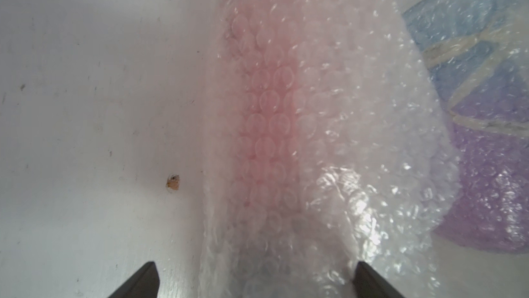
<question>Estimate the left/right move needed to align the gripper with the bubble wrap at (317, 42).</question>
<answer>3.4 centimetres to the right</answer>
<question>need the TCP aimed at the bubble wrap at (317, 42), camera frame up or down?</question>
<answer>up</answer>
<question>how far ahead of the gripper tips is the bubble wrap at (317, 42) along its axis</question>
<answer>approximately 3.4 centimetres</answer>
